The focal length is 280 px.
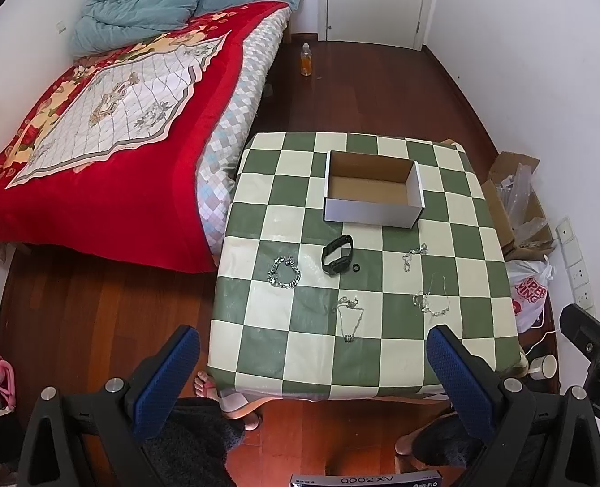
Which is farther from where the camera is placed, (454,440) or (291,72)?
(291,72)

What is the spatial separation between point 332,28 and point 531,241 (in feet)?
7.097

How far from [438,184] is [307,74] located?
143.3 centimetres

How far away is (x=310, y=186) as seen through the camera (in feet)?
1.817

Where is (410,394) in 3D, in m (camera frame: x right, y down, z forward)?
(0.182, 0.252, 0.381)

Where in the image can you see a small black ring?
(357,267)

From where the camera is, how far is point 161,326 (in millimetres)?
849

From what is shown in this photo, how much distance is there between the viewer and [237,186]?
1.839 ft

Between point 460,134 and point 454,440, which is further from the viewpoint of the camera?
point 460,134

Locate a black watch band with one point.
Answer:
(336, 254)

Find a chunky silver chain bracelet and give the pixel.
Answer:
(283, 272)

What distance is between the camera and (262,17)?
1.091m

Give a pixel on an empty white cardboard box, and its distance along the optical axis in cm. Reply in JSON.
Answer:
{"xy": [372, 212], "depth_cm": 47.4}

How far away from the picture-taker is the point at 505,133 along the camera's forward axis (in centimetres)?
101.5

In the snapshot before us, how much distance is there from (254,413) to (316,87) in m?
1.685

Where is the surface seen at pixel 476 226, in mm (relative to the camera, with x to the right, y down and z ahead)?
(372, -38, 497)

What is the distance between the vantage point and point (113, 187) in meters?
0.540

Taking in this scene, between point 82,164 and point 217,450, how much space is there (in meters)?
0.774

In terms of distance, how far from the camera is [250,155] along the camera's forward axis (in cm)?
60.3

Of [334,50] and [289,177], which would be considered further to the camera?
[334,50]

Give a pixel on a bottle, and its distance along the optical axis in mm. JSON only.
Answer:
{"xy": [306, 59], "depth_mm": 1462}

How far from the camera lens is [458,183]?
551 mm

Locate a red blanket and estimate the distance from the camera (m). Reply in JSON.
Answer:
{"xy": [123, 196], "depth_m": 0.542}
